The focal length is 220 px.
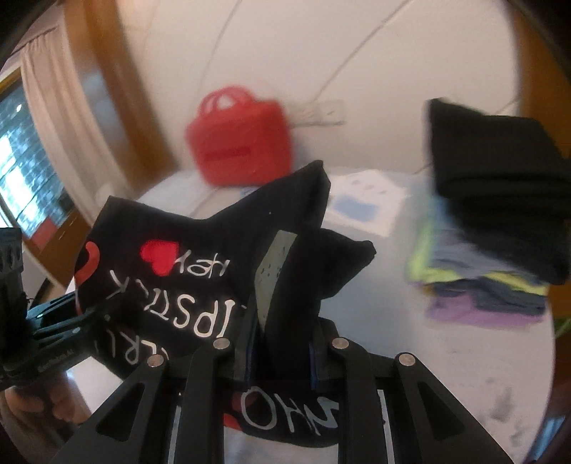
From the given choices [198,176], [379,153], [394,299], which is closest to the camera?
[394,299]

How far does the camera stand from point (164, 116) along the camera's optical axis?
2.704ft

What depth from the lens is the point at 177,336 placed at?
4.61 inches

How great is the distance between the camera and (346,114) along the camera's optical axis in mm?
596

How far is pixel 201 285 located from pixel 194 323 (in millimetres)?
25

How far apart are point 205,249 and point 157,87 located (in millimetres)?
1048

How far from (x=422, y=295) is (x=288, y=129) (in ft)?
1.669

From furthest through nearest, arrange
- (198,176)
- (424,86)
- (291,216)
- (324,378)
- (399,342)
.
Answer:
(198,176) → (424,86) → (399,342) → (291,216) → (324,378)

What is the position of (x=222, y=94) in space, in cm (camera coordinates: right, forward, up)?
(-16.3, 49.1, 41.2)

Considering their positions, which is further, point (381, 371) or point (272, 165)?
point (272, 165)

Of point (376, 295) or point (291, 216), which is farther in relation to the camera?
point (376, 295)

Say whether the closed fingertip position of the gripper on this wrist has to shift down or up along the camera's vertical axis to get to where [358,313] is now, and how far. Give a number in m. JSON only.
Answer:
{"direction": "down", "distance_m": 0.076}

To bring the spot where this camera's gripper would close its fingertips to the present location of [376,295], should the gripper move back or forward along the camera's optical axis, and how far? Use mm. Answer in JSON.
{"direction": "forward", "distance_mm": 207}

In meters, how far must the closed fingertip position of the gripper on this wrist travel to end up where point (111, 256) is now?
0.137

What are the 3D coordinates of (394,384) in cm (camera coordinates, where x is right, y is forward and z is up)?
(4.1, 5.9, -5.1)

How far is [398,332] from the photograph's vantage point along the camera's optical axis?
0.928 ft

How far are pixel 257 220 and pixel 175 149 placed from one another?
3.646 feet

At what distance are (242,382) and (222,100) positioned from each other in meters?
0.686

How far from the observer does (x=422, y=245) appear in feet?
0.981

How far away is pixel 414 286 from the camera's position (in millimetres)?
325

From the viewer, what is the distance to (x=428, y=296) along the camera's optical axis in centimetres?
30.4

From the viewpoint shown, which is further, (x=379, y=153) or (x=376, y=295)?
(x=379, y=153)

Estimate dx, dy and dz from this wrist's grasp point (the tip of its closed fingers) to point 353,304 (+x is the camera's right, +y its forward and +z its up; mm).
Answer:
(115, 207, -64)

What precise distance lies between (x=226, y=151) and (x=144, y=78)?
0.731 metres

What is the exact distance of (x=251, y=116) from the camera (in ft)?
1.541

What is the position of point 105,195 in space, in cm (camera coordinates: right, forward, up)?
(-131.5, 122.2, 35.8)

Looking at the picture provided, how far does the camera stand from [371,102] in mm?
533
